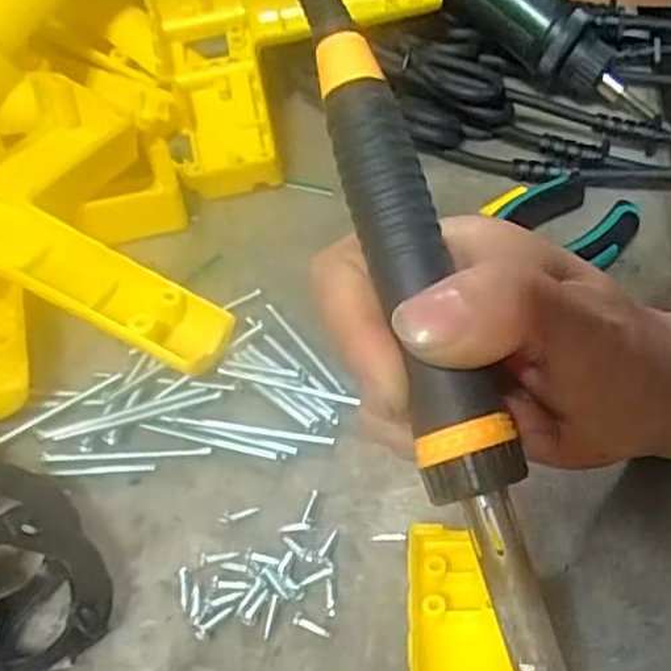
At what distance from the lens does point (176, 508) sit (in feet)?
0.95

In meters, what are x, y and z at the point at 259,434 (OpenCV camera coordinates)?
(-0.028, 0.040, 0.302)

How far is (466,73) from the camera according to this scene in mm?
420

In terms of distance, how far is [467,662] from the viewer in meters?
0.22

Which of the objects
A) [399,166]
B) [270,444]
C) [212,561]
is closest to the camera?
[399,166]

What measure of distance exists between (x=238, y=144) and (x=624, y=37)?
0.793 ft

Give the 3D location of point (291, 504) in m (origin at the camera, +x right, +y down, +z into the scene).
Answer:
(-0.015, 0.064, 0.285)

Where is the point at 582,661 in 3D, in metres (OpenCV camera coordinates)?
(0.079, 0.105, 0.228)

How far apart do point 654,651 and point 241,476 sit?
16.1 centimetres

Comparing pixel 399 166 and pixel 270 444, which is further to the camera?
pixel 270 444

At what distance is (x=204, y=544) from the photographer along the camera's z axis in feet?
0.91

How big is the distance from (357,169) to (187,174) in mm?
225

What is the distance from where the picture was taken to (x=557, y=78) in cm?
43.4

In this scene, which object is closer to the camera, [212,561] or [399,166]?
[399,166]

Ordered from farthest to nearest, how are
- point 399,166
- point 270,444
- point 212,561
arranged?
point 270,444
point 212,561
point 399,166

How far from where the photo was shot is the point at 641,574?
24.6 cm

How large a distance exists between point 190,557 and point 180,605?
0.061 ft

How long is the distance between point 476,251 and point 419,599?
10.3 centimetres

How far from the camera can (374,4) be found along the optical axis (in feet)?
1.41

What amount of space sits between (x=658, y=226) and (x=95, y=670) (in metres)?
0.31

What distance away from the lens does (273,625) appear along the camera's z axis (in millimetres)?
250

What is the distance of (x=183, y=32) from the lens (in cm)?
45.0
